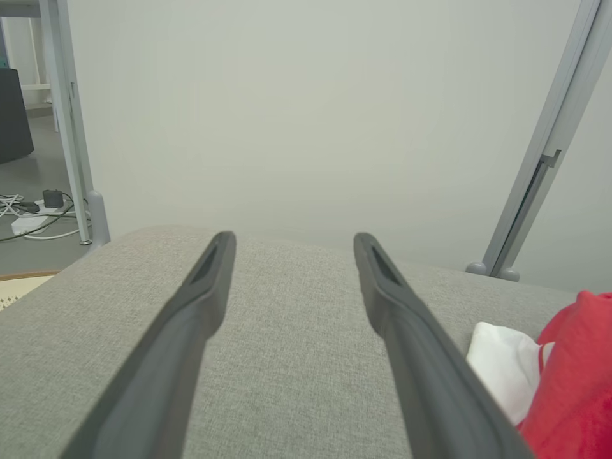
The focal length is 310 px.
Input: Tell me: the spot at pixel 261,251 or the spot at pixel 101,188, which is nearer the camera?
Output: Pretty sure it's the spot at pixel 261,251.
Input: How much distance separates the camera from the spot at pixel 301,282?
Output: I'd say 34.6 centimeters.
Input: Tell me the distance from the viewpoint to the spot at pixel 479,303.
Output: Estimated at 34.5 centimeters.
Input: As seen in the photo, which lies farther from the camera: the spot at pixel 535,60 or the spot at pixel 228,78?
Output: The spot at pixel 228,78 is the farther one.
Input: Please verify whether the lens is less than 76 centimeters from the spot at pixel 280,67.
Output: yep
